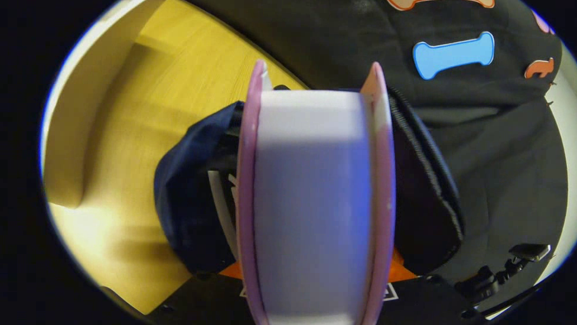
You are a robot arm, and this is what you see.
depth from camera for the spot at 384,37 0.289m
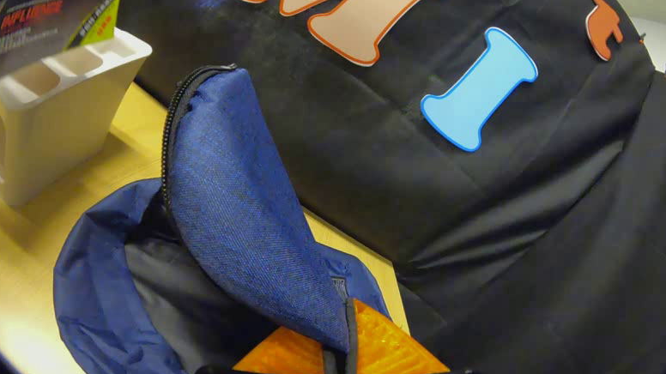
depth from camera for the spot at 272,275 0.088m
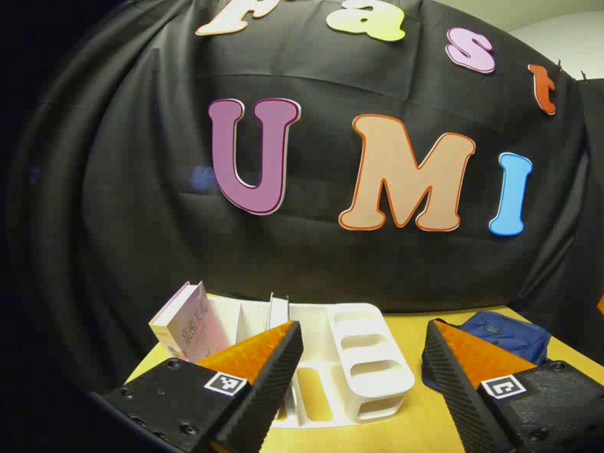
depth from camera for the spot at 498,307 0.685m
